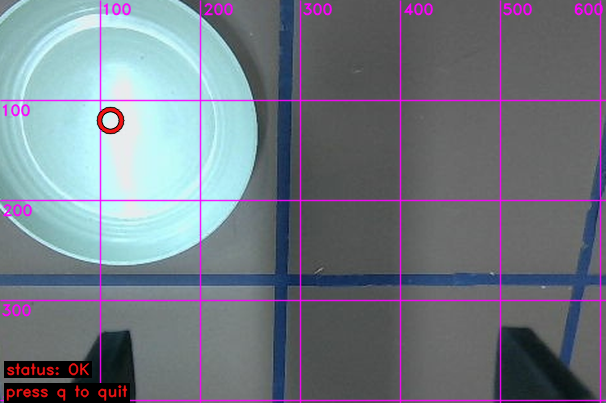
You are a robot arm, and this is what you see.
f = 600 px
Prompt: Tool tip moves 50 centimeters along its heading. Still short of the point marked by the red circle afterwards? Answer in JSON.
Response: {"estimate": false}

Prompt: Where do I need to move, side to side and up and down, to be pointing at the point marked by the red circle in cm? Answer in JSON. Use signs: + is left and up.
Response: {"left_cm": 13.1, "up_cm": 3.5}

